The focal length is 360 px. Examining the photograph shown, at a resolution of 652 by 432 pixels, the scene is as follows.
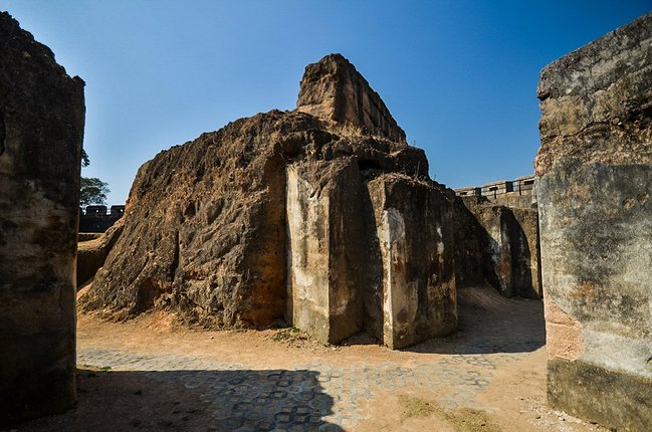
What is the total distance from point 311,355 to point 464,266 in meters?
7.71

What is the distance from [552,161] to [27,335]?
653cm

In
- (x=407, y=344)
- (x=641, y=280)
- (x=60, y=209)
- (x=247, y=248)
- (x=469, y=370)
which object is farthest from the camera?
(x=247, y=248)

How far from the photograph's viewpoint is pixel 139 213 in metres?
12.5

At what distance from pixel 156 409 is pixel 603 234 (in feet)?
18.7

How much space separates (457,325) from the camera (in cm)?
856

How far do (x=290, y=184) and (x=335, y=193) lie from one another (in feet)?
5.36

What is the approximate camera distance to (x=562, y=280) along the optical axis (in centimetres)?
420

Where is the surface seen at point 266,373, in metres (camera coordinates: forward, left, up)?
(5.96, 0.99, -2.62)

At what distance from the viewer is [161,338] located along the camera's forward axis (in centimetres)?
854

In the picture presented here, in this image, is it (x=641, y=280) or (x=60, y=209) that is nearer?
(x=641, y=280)

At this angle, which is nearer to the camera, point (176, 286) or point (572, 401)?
point (572, 401)

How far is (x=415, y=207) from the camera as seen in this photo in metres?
7.66

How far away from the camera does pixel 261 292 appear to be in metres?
8.67

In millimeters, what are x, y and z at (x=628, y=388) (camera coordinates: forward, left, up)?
(3611, -3059, -1743)

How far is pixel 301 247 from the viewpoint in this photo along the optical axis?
819 cm

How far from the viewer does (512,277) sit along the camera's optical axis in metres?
13.0

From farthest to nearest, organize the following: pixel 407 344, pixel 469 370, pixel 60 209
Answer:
pixel 407 344 → pixel 469 370 → pixel 60 209

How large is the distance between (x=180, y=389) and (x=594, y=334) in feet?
17.8

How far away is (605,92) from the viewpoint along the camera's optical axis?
400 cm

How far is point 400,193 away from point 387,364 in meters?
3.36

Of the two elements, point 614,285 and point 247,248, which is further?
point 247,248

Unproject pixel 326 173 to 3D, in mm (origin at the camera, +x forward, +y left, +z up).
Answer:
(7953, 0, 951)
